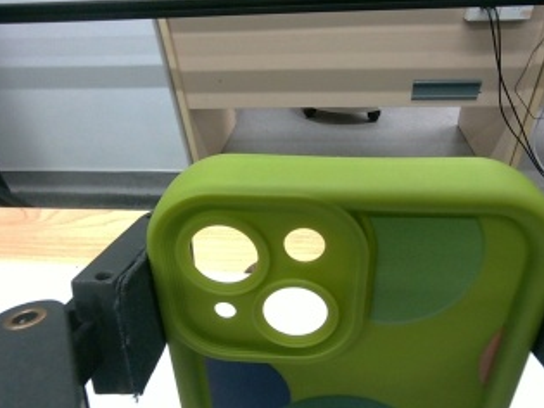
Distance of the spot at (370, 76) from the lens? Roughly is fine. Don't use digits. one hundred nineteen centimetres
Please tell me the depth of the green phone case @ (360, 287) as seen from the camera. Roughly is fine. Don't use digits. seven centimetres
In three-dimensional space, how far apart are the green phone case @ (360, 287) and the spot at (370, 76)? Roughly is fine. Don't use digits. one hundred twenty-three centimetres
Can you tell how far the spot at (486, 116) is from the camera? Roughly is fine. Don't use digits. one hundred forty-three centimetres
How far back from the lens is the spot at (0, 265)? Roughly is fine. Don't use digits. thirty-one centimetres
